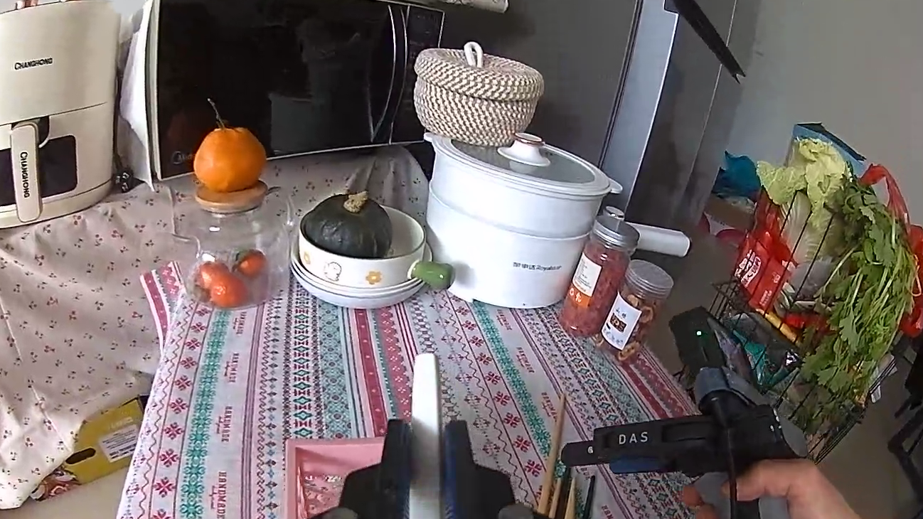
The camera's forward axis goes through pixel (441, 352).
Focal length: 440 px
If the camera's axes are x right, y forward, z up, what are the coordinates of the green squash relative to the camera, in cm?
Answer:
(-8.4, 46.3, 10.8)
